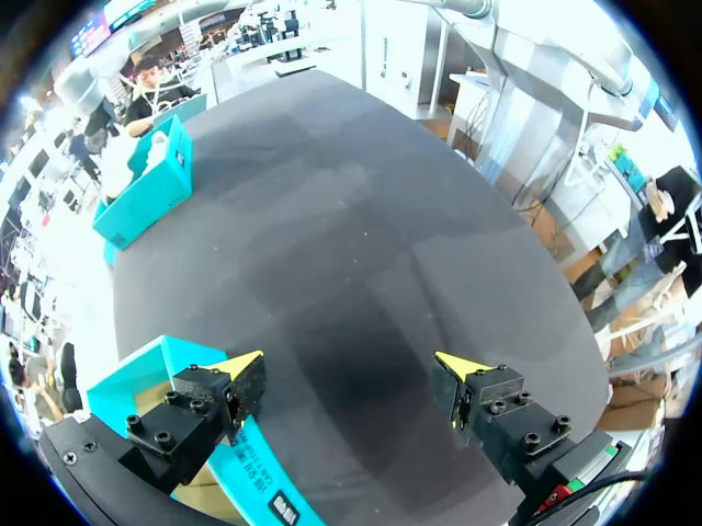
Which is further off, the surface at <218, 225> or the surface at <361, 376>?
surface at <218, 225>
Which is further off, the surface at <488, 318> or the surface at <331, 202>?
surface at <331, 202>
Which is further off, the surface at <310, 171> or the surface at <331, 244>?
surface at <310, 171>
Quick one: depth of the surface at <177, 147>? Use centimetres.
44.7
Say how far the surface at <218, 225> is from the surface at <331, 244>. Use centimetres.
25.2
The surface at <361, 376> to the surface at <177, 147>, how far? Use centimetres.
71.1
